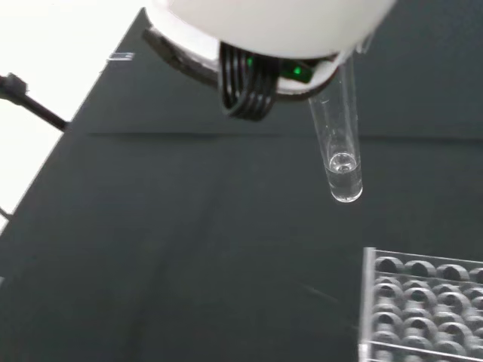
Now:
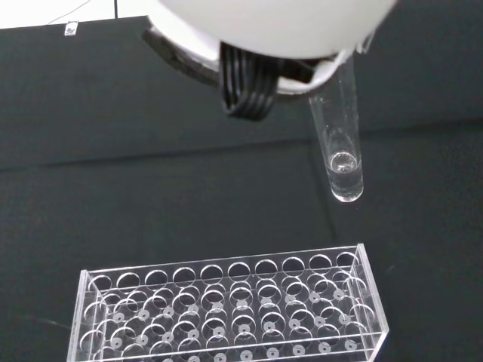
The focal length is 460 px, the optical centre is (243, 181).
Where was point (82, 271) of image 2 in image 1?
[368, 249]
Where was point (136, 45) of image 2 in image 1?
[396, 21]
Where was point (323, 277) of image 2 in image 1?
out of view
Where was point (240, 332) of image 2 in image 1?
out of view
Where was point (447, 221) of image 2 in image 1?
out of view
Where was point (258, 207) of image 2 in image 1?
out of view
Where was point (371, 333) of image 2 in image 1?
out of view
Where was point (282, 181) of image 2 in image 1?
out of view
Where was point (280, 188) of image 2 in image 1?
out of view
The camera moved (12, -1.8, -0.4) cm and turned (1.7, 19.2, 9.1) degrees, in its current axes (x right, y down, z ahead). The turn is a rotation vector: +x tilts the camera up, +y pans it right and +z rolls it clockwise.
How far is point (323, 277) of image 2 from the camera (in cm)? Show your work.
In image 1: out of view, so can't triangulate
Depth by eye ≈ 46.6 cm
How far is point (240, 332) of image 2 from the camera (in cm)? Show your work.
In image 1: out of view, so can't triangulate
Depth by eye ≈ 43.4 cm
